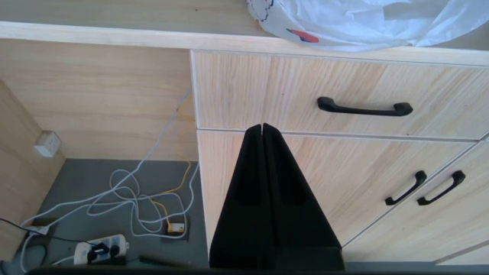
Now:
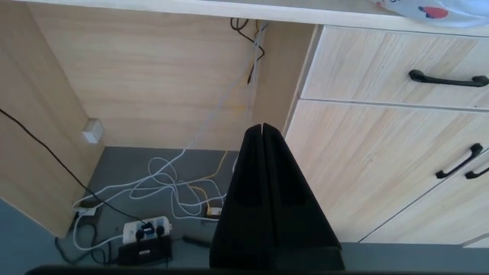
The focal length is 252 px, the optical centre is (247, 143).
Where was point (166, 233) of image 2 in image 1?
[121, 253]
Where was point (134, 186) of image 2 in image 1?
[92, 202]
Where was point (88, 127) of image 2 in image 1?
[40, 141]
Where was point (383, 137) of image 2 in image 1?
[312, 166]
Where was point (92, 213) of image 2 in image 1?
[45, 232]
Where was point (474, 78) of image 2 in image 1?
[395, 105]
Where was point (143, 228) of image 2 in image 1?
[93, 250]
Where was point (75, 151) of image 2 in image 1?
[23, 167]
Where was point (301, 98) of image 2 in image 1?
[199, 129]
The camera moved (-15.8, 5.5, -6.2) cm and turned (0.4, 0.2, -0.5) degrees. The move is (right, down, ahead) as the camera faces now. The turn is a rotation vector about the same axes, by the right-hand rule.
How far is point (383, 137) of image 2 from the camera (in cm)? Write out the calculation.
In image 1: (312, 166)
Lens distortion: small
With the camera's turn undone = (312, 166) rotated by (-0.4, -0.2, 0.5) degrees = (311, 168)
Parallax in x = 311 - 383 = -72 px
Pixels from centre = 311 - 247 = 64 px
Depth = (focal length * move right - pixels from centre * move ahead) / parallax = (252 * (-15.8) - 64 * (-6.2)) / (-72) = (-3981.6 - (-396.8)) / (-72) = -3584.8 / (-72) = 49.8 cm
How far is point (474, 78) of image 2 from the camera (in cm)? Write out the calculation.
In image 1: (395, 105)
Lens distortion: small
With the camera's turn undone = (395, 105) rotated by (-0.4, -0.2, 0.5) degrees = (394, 108)
Parallax in x = 394 - 474 = -80 px
Pixels from centre = 394 - 247 = 147 px
Depth = (focal length * move right - pixels from centre * move ahead) / parallax = (252 * (-15.8) - 147 * (-6.2)) / (-80) = (-3981.6 - (-911.4)) / (-80) = -3070.2 / (-80) = 38.4 cm
